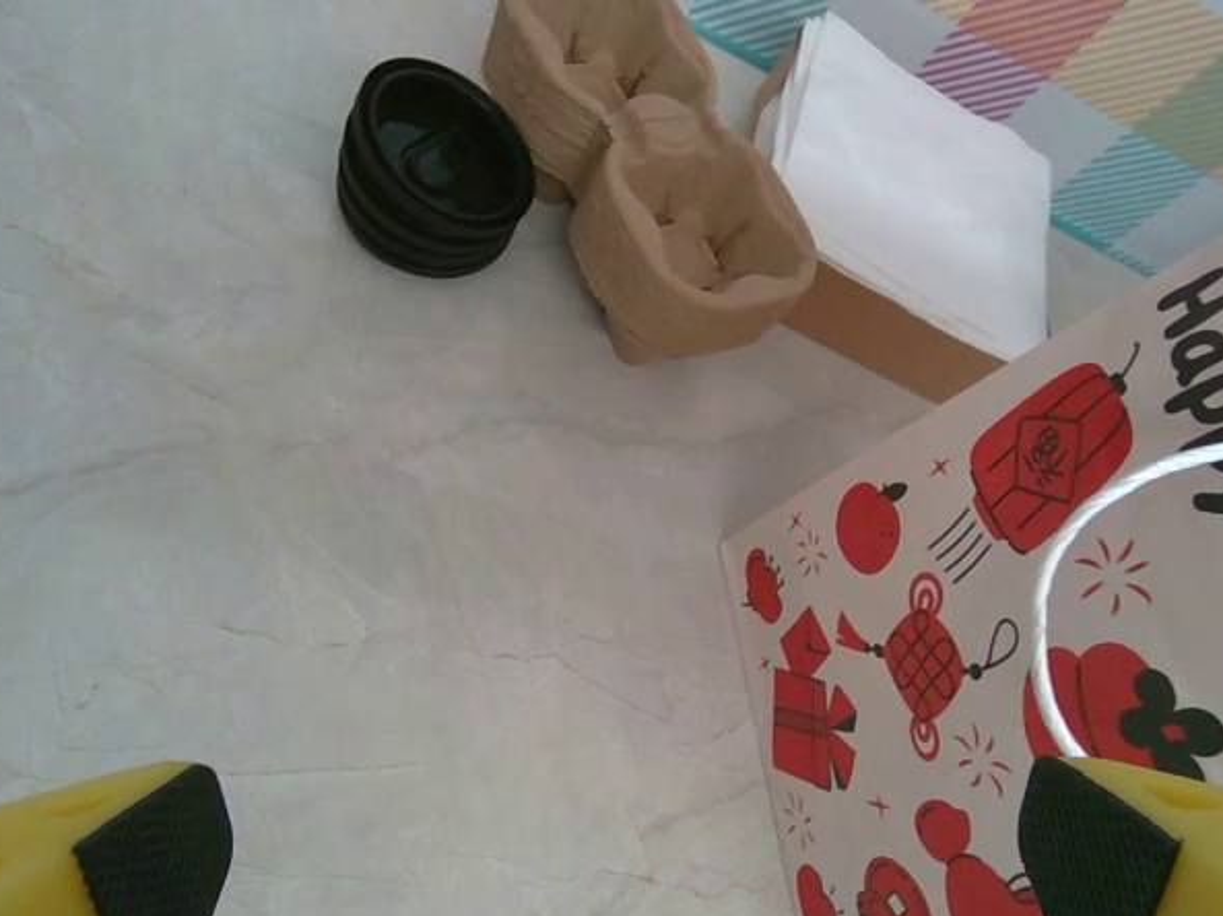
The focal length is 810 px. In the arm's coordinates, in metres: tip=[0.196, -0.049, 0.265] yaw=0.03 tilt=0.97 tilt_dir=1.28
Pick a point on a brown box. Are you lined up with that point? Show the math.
Brown box: pixel (842, 314)
Where the gripper would land, going straight down: (340, 860)
Gap right in the picture ~ 0.243 m
Gap up in the picture ~ 0.299 m
Picture right, in the arm's axes = (cos(yaw), sin(yaw)) = (cos(0.03), sin(0.03)) = (1.000, 0.030)
Picture up, in the arm's axes = (-sin(yaw), cos(yaw)) = (-0.030, 1.000)
Move = gap right * picture right + gap up * picture up = 0.243 * (1.000, 0.030) + 0.299 * (-0.030, 1.000) = (0.234, 0.306) m
Target = tip + move = (0.196, -0.049) + (0.234, 0.306) = (0.430, 0.257) m
Length of the move = sqrt(0.234**2 + 0.306**2) = 0.385 m
Lined up (within 0.02 m)? 0.385 >= 0.02, so no
